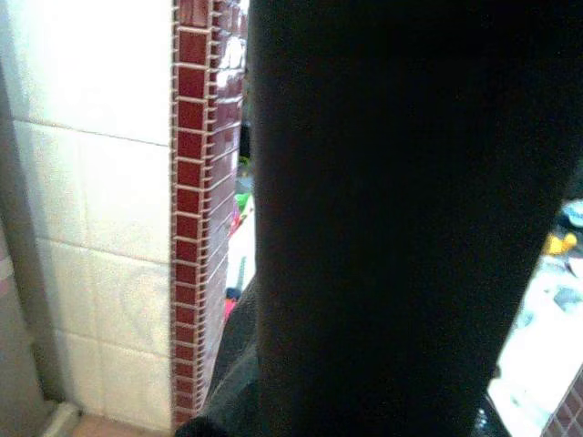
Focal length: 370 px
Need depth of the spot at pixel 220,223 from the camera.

The depth is 66.4 cm.

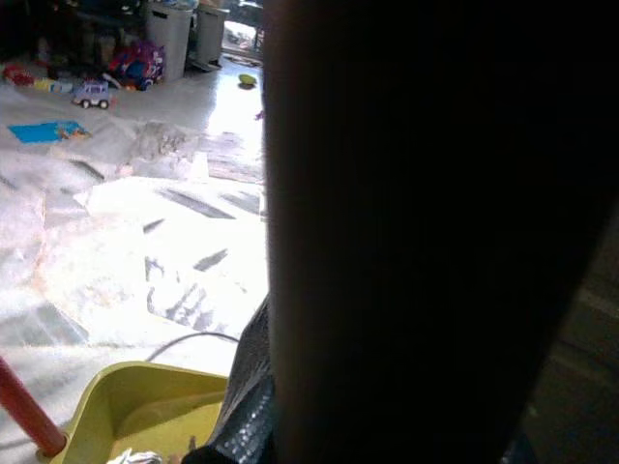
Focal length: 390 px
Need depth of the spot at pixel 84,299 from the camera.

The depth is 106.7 cm.

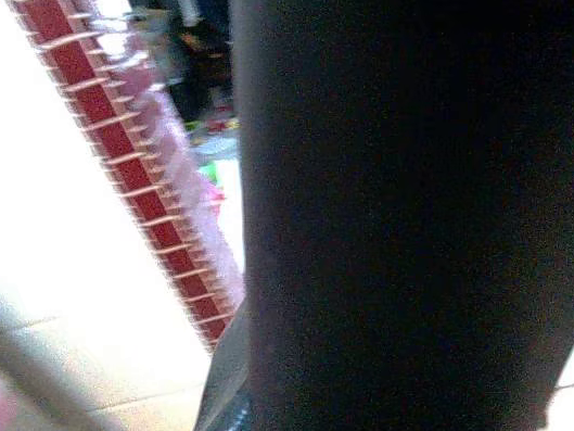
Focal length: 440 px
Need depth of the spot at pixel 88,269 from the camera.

The depth is 60.3 cm.

